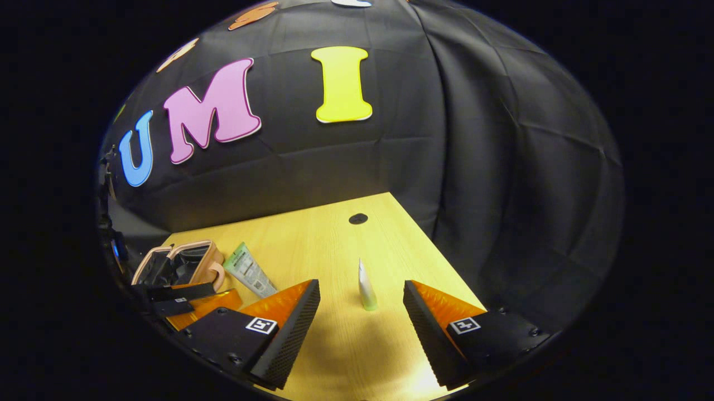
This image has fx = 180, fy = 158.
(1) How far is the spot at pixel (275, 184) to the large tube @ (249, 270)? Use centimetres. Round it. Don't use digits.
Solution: Thirty-seven centimetres.
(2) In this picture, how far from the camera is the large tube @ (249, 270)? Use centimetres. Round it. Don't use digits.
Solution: Twenty-one centimetres.
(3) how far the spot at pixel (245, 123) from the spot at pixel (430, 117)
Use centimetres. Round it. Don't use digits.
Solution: Fifty-nine centimetres.
